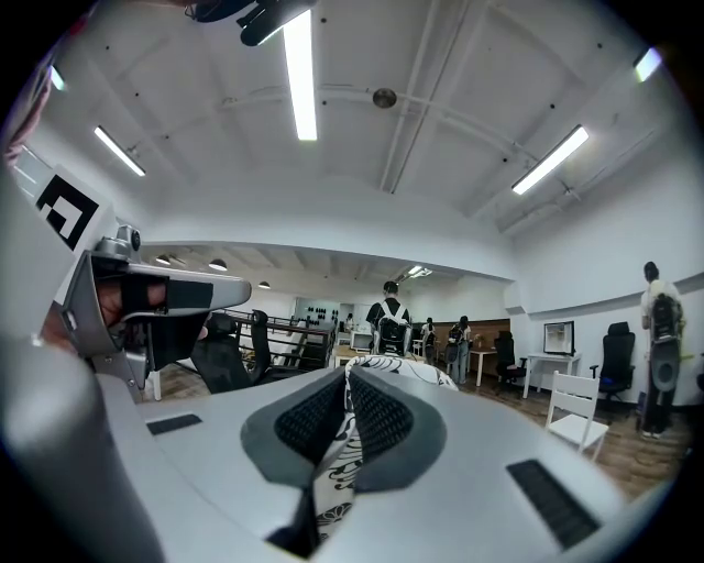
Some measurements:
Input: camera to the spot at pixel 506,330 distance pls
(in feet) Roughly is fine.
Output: About 9ft
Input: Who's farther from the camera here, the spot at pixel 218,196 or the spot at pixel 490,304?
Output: The spot at pixel 490,304
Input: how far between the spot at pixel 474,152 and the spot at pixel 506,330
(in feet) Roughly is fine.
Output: About 11ft
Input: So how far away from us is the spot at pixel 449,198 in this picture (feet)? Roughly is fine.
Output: About 8ft
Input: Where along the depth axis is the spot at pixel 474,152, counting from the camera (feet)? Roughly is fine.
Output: About 5ft
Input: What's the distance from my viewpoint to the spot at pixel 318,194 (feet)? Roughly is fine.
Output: About 7ft
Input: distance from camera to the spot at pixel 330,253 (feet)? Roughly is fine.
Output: About 7ft
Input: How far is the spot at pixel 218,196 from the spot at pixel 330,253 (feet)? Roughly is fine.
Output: About 7ft
